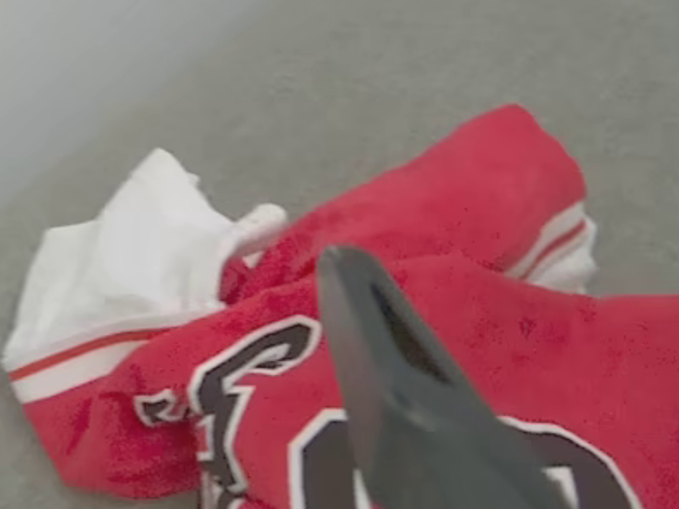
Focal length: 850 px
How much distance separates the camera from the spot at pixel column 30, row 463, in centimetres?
28.4 cm.

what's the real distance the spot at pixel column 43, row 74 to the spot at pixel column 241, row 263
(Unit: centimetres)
26.5 cm.

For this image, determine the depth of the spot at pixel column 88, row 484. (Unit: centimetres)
27.4 cm.

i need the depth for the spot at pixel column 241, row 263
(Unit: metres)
0.289 m.

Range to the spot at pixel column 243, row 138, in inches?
15.6 in.

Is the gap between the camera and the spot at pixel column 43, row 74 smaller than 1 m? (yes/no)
Yes.

